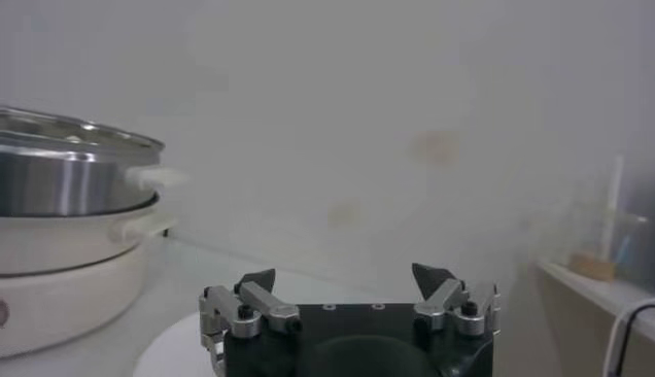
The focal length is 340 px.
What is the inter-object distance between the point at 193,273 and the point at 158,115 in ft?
1.157

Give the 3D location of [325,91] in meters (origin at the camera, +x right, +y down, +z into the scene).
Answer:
(-0.003, -0.194, 0.682)

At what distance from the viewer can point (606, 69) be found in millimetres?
624

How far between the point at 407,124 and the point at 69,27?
0.740 meters

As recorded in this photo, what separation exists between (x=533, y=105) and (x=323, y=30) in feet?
1.412

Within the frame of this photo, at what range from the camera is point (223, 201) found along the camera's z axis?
72.4cm

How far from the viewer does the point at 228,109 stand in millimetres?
710

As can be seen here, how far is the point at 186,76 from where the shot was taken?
71.3 centimetres

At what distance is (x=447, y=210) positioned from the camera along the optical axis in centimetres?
68.1

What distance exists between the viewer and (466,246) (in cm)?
68.4

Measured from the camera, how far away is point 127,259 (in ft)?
1.371

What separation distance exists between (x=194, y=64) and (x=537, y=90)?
683mm

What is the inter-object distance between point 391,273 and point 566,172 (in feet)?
1.295

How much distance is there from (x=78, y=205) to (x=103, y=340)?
0.164 meters

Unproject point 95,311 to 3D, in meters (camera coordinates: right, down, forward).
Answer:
(-0.265, 0.140, 0.382)

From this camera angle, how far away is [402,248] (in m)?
0.698

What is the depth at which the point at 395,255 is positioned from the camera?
701 millimetres

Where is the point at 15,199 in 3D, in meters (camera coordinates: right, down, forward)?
(-0.278, 0.010, 0.302)
